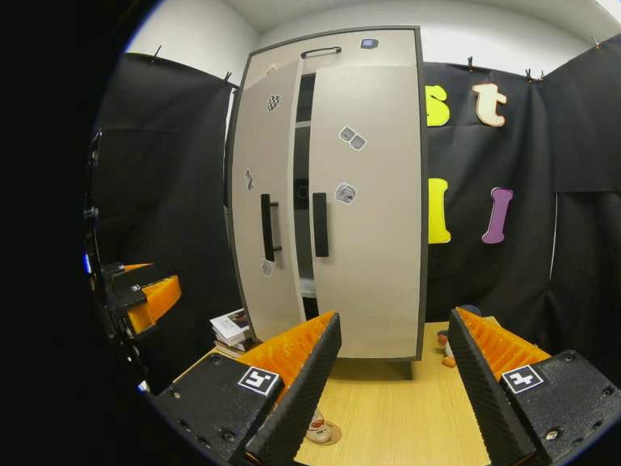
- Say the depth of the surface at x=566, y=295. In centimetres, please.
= 79.9
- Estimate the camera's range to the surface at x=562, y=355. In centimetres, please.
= 5.4
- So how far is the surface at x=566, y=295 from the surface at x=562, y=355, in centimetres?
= 135.9
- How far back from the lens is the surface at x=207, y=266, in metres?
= 1.272
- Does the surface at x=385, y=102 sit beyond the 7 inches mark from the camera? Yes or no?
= yes
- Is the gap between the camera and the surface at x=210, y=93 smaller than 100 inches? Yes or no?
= yes
